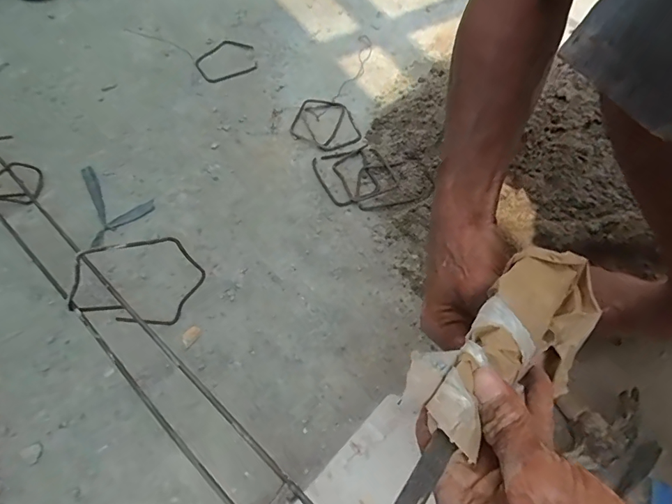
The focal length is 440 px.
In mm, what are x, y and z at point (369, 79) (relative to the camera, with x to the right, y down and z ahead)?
(61, -317, 814)

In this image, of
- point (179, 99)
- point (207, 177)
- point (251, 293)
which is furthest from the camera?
point (179, 99)

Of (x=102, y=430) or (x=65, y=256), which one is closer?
(x=102, y=430)

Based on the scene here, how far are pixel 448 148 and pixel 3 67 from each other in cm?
92.9

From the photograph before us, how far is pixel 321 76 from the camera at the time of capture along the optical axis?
2.690ft

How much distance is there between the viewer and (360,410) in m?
0.48

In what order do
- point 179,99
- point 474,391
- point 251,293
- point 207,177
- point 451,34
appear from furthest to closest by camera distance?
point 451,34 > point 179,99 > point 207,177 > point 251,293 > point 474,391

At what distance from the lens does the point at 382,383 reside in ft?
1.64

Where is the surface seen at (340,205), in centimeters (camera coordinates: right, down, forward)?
(0.7, -6.7, 65.1)

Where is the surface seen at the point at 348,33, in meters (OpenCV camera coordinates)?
(0.027, -0.441, 0.896)

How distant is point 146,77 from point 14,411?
1.922ft

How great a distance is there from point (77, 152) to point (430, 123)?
0.56 m

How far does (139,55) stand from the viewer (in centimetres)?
85.2

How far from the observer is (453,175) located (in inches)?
12.89

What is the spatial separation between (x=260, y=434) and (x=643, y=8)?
479 millimetres

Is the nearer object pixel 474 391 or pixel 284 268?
pixel 474 391

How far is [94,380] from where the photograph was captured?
1.699ft

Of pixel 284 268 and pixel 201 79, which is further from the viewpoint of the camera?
pixel 201 79

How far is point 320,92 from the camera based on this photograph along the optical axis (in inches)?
31.21

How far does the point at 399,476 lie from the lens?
0.38m

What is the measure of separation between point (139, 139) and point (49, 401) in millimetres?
413

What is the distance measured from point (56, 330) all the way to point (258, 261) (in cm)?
26.0

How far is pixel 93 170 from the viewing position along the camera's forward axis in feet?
2.22
